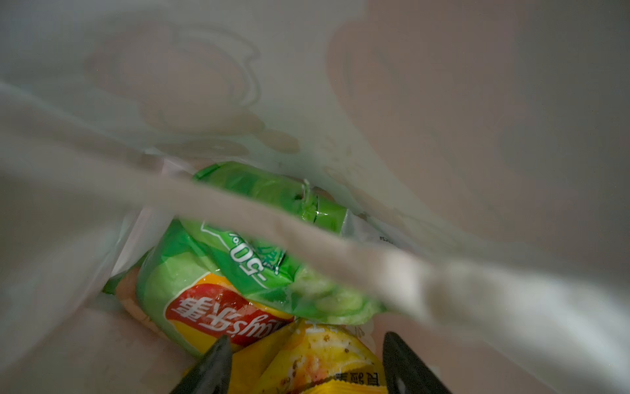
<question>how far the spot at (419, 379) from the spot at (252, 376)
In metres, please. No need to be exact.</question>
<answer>0.10m</answer>
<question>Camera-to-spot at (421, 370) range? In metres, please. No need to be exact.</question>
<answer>About 0.06m.</answer>
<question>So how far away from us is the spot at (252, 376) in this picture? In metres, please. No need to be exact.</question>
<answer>About 0.12m.</answer>
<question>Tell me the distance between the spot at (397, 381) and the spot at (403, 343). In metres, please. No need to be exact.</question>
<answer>It's about 0.01m.</answer>
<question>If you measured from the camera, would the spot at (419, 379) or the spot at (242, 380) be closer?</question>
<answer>It looks like the spot at (419, 379) is nearer.</answer>
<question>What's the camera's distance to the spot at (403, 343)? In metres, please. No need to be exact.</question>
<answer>Roughly 0.07m from the viewpoint.</answer>
